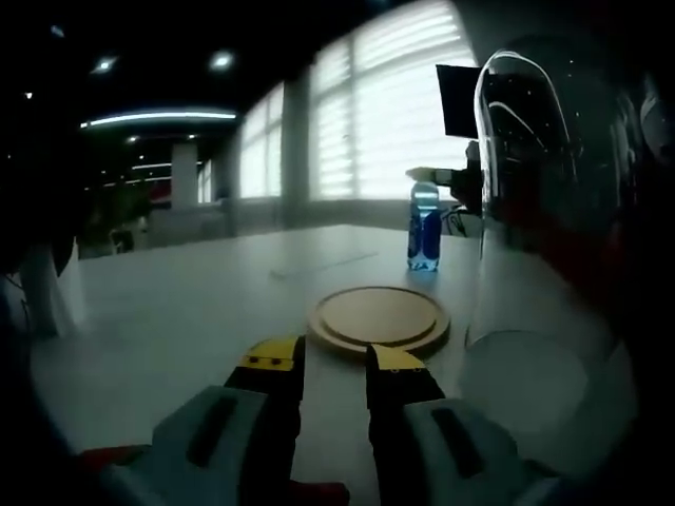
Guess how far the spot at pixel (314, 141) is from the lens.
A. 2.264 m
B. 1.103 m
A
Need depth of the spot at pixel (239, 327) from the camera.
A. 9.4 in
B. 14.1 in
A
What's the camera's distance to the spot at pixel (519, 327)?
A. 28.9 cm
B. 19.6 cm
B
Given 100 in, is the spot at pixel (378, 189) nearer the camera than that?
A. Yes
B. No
A
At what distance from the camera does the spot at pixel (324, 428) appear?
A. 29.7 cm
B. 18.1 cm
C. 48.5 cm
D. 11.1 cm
D
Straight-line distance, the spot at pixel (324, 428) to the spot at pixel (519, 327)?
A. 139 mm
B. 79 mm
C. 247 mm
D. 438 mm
C
